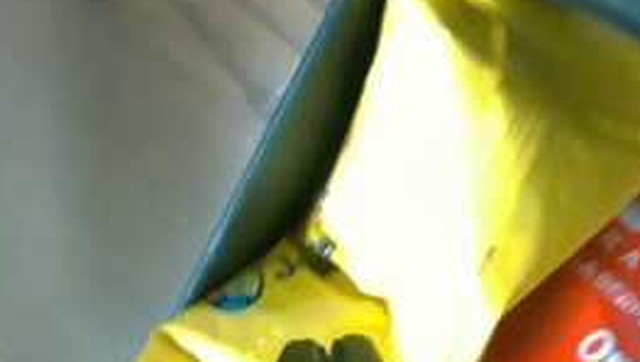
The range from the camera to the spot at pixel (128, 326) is 10.5 inches.
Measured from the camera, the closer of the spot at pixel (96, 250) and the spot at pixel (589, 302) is the spot at pixel (589, 302).
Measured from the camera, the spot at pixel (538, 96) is 4.7 inches away.
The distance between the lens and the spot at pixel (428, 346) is 5.1 inches.
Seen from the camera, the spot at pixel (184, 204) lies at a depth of 9.7 inches.
